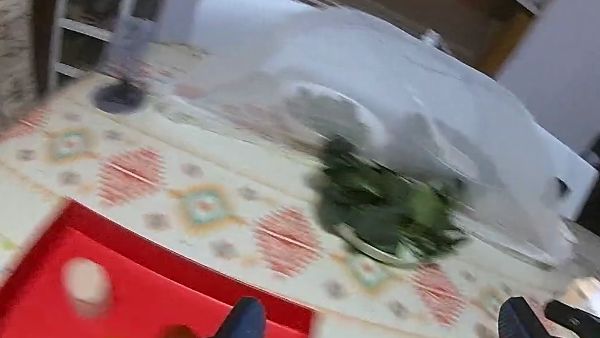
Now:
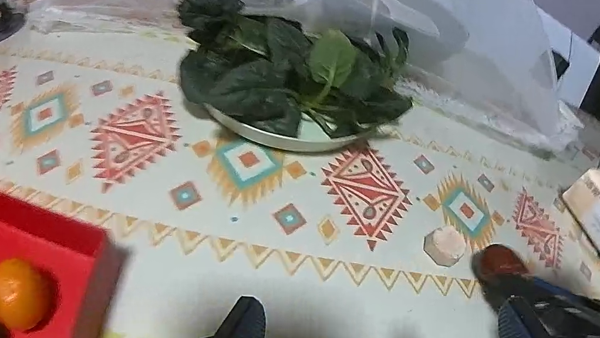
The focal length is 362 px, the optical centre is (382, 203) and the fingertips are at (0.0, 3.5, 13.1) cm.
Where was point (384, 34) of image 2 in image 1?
[447, 181]
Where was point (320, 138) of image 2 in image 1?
[411, 258]
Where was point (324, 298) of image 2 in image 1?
out of view
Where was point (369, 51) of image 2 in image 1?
[441, 197]
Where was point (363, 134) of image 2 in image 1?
[433, 254]
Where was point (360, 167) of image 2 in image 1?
[434, 278]
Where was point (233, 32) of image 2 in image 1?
[357, 175]
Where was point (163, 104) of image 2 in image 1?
[300, 218]
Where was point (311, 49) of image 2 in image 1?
[410, 196]
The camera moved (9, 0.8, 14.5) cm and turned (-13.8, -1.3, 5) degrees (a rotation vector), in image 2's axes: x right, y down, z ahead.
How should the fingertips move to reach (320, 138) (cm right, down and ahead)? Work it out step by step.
In image 1: (411, 258)
Lens distortion: small
Corrected for the turn = (411, 258) rotated by (13.8, 1.3, -5) degrees = (420, 167)
Shift in x = 420 - 320 = 100 px
Pixels from centre = 420 - 382 = 38 px
Depth = (focal length × move right - pixels from centre × move ahead) / shift = (362 × 9 - 38 × 14.5) / 100 = (3258 - 551) / 100 = 2707 / 100 = 27.1 cm
Right of the camera = (x - centre x) × depth / focal length = (320 - 382) × 27.1 / 362 = -4.6 cm
Down from the camera = (y - centre y) × depth / focal length = (138 - 203) × 27.1 / 362 = -4.9 cm
Offset = (right, down, depth) - fingertips = (-4.6, -4.9, 27.1) - (0.0, 3.5, 13.1) = (-4.6, -8.4, 14.0) cm
Would the fingertips close on that exact spot? no
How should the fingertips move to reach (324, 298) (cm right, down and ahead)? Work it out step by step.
In image 1: out of view, so can't triangulate
Depth by eye ≈ 20.2 cm
Right of the camera = (x - centre x) × depth / focal length = (324 - 382) × 20.2 / 362 = -3.2 cm
Down from the camera = (y - centre y) × depth / focal length = (298 - 203) × 20.2 / 362 = 5.3 cm
Offset = (right, down, depth) - fingertips = (-3.2, 5.3, 20.2) - (0.0, 3.5, 13.1) = (-3.2, 1.8, 7.1) cm
Would the fingertips close on that exact spot? no
